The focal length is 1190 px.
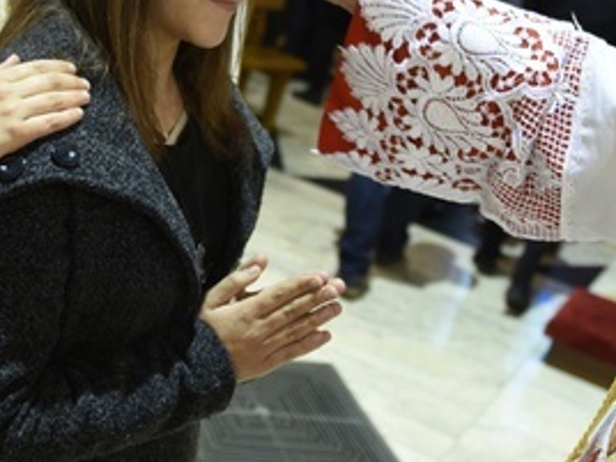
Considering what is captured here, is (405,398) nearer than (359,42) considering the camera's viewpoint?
No

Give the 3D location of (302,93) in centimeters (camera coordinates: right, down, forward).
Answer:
(-5, -115, 983)

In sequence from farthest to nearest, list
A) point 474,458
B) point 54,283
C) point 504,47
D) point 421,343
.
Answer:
1. point 421,343
2. point 474,458
3. point 504,47
4. point 54,283

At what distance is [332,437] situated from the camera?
4.16 metres

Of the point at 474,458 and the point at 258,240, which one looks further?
the point at 258,240

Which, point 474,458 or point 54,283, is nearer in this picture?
point 54,283

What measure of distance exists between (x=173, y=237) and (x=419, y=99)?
0.47 meters

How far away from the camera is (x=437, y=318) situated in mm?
5631

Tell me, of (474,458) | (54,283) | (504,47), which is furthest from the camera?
(474,458)

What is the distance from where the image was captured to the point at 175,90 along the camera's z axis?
1.83m

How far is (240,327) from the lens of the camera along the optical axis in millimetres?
1670

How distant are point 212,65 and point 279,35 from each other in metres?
8.79

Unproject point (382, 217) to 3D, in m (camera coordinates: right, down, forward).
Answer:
(0.37, -0.08, 6.03)

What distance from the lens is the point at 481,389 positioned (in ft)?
16.1

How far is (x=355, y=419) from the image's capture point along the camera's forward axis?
14.2ft

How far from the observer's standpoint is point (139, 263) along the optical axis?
153cm

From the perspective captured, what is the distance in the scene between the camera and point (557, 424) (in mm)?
4776

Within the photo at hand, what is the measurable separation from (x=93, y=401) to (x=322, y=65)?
27.4 feet

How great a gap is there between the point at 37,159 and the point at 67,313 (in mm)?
206

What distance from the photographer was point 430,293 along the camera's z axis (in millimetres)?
5951

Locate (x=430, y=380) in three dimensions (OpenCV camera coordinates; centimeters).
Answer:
(49, 59, 487)

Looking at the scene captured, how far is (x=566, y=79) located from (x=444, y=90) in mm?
175

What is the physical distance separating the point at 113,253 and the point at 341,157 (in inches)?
19.9
